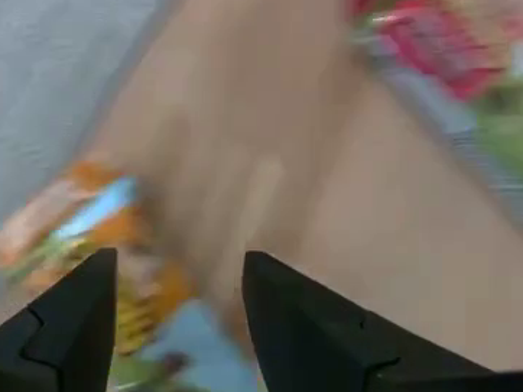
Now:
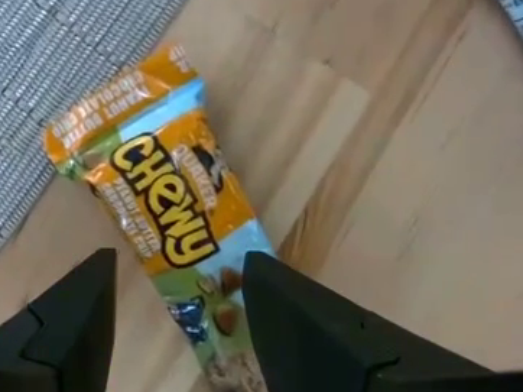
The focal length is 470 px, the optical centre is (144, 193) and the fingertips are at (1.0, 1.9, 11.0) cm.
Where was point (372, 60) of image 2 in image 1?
[282, 137]
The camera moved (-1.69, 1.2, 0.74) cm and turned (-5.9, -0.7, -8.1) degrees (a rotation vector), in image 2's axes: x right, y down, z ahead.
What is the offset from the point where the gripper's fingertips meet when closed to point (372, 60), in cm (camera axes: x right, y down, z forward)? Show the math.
In image 1: (282, 137)
Lens distortion: small
Without the rotation = (282, 137) rotated by (5.9, 0.7, 8.1) degrees = (301, 108)
Parallax in x = 301 − 372 = -71 px
Pixels from centre = 301 − 144 = 157 px
Depth = (focal length × move right − pixels from centre × move ahead) ÷ parallax = (470 × (-1.69) − 157 × 0.74) ÷ (-71) = (-794.3 − 116.18) ÷ (-71) = -910.48 ÷ (-71) = 12.8 cm
Right of the camera = (x − centre x) × depth ÷ focal length = (372 − 144) × 12.8 ÷ 470 = 6.2 cm
Down from the camera = (y − centre y) × depth ÷ focal length = (60 − 193) × 12.8 ÷ 470 = -3.6 cm
From the fingertips = (right, down, depth) − fingertips = (6.2, -3.6, 12.8) − (1.0, 1.9, 11.0) = (5.2, -5.5, 1.8) cm
Would the fingertips close on that exact spot? no
